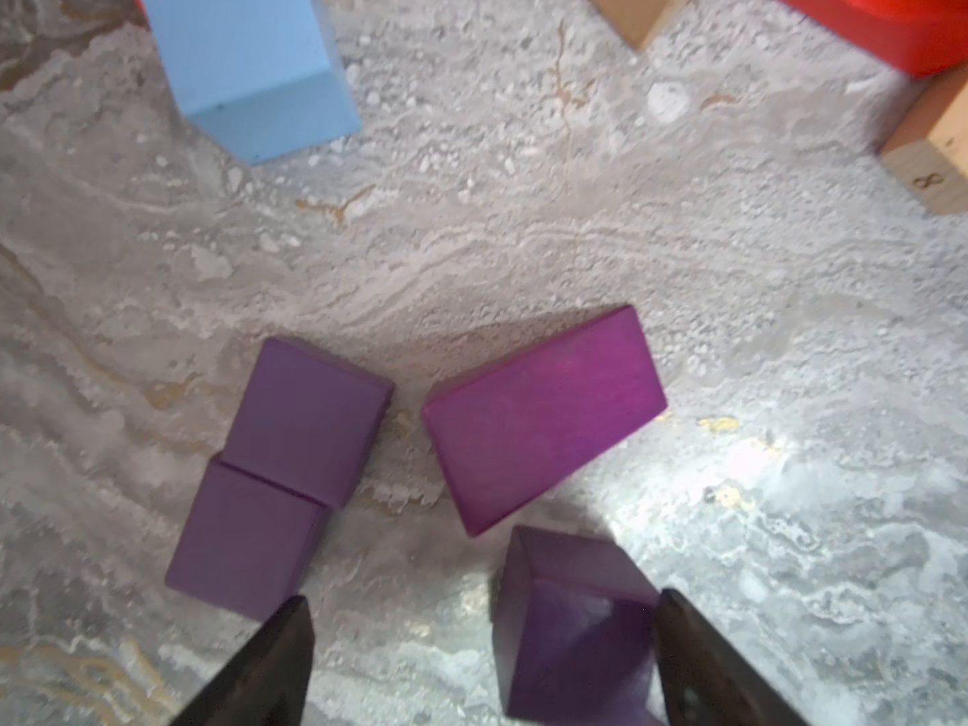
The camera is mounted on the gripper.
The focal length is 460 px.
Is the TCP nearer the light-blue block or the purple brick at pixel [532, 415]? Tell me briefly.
The nearer one: the purple brick.
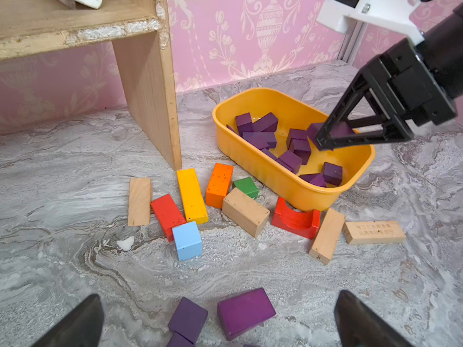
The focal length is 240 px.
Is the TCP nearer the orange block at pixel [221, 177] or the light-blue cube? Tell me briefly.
The nearer one: the light-blue cube.
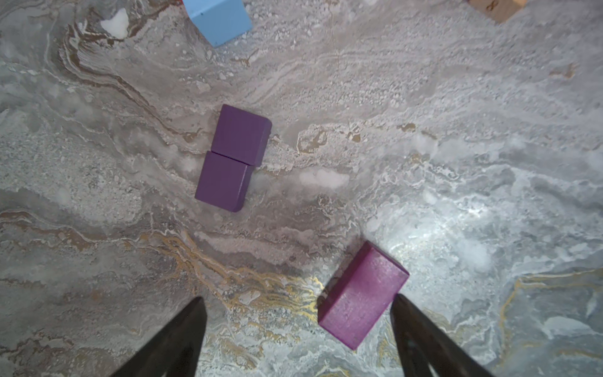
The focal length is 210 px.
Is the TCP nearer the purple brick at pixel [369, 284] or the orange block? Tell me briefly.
The nearer one: the purple brick.
